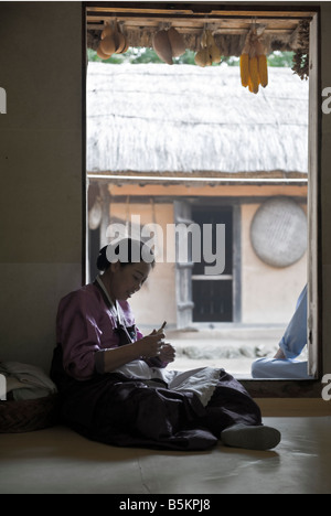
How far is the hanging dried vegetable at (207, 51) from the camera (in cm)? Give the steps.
Edges: (207, 30), (207, 66)
True span ~ 25.5 cm
Span in pixels = 66 - 30 = 36 px
Focal length ~ 680 px
Distance from the camera = focal length * true span / span in pixels = 680 * 25.5 / 36 = 481.7 cm
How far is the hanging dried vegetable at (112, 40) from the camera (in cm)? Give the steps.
Edges: (107, 22), (107, 59)
True span ~ 25.0 cm
Span in pixels = 59 - 22 = 37 px
Distance from the camera = focal length * true span / span in pixels = 680 * 25.0 / 37 = 459.5 cm
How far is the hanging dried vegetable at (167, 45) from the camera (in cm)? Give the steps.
Edges: (157, 30), (180, 56)
True span ~ 23.9 cm
Span in pixels = sqrt((180 - 157)**2 + (56 - 30)**2) = 35 px
Distance from the camera = focal length * true span / span in pixels = 680 * 23.9 / 35 = 464.3 cm
